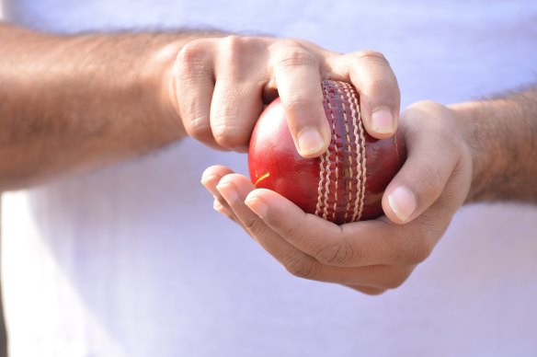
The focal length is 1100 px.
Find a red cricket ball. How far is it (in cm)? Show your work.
Position in the image: (331, 171)
Edges: (250, 143), (394, 175)
Span in the image = sqrt((394 - 250)**2 + (175 - 143)**2) = 148 px
Actual span ~ 6.8 cm
Distance = focal length * actual span / span in the image = 1100 * 6.8 / 148 = 50.5 cm
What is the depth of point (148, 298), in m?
0.65
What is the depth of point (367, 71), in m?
0.51
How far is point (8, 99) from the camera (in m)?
0.62
